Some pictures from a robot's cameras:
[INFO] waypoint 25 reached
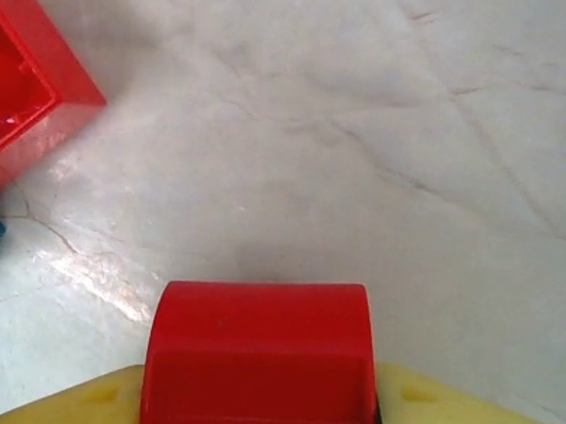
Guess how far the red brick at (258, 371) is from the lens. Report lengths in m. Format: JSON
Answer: {"estimate_m": 0.076}
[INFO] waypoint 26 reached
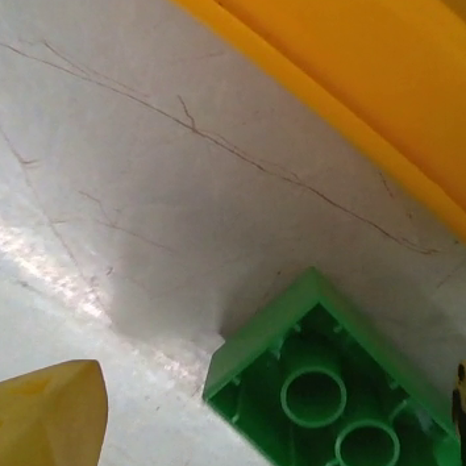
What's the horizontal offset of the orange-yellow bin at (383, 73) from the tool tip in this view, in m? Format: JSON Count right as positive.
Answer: {"right_m": 0.014}
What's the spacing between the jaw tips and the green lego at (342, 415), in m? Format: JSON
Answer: {"estimate_m": 0.021}
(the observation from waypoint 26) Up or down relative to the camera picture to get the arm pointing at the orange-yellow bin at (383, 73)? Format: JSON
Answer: {"estimate": "up"}
